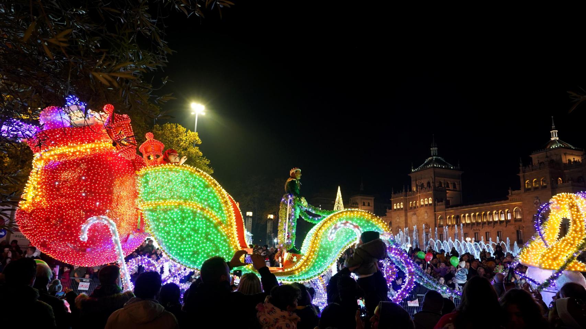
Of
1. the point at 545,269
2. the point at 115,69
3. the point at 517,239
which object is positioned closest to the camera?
the point at 115,69

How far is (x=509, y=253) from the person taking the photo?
1170 cm

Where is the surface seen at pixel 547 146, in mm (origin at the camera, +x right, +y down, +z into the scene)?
(39250, -2779, 58969)

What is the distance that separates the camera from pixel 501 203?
57125 millimetres

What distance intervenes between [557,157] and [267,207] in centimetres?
4514

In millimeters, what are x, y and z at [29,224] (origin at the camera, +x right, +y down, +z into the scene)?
(-3911, 890, 5684)

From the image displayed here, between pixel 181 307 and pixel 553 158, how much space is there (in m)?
65.2

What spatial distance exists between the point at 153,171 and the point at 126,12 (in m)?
3.41

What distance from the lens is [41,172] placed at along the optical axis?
228 inches

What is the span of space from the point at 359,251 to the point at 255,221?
33.2 metres

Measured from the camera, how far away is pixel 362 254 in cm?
436

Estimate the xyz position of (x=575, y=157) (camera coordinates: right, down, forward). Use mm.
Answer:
(40934, -969, 55375)

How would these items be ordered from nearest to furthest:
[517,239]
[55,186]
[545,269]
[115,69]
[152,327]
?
[152,327] → [115,69] → [55,186] → [545,269] → [517,239]

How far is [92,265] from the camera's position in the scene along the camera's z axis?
6.31m

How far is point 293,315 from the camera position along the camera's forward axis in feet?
9.11

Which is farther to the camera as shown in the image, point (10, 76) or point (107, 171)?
point (107, 171)

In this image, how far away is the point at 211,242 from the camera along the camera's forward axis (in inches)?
253

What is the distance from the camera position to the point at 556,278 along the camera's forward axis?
664cm

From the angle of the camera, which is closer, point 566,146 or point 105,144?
point 105,144

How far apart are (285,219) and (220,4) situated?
4.82m

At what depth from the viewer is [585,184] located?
48312mm

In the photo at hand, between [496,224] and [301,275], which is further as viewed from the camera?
[496,224]

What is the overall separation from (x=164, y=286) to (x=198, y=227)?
278 centimetres
